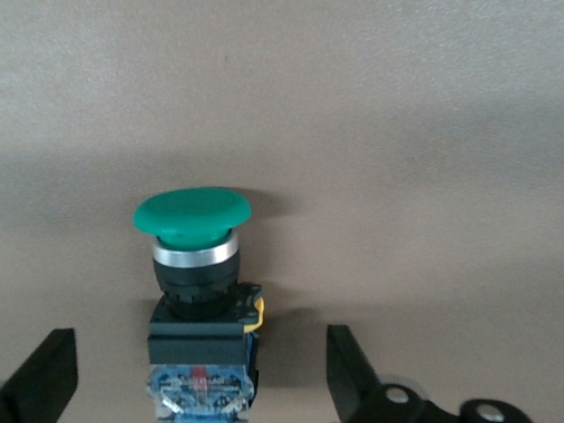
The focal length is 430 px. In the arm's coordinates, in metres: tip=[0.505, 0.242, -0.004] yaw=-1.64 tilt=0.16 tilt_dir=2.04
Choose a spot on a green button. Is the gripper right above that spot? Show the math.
Green button: pixel (195, 292)
Going straight down, the gripper lands at: (203, 337)
Error right in the picture ≈ 0.002 m
Error up in the picture ≈ 0.027 m
Picture right, in the arm's axes = (cos(yaw), sin(yaw)) = (cos(-1.64), sin(-1.64)) = (-0.069, -0.998)
Picture up, in the arm's axes = (-sin(yaw), cos(yaw)) = (0.998, -0.069)
Move = error right * picture right + error up * picture up = 0.002 * (-0.069, -0.998) + 0.027 * (0.998, -0.069) = (0.027, -0.004) m
Goal = tip + move = (0.505, 0.242) + (0.027, -0.004) = (0.532, 0.238) m
Length of the move = sqrt(0.027^2 + (-0.004)^2) = 0.027 m
Lined up (within 0.02 m)? 0.027 >= 0.02, so no
